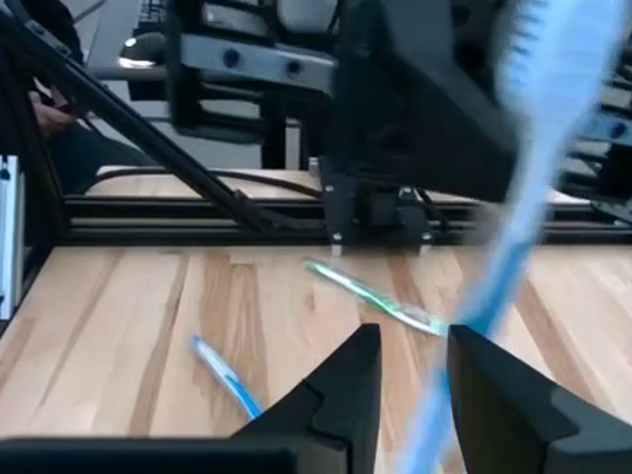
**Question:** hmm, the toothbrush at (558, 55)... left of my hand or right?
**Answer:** right

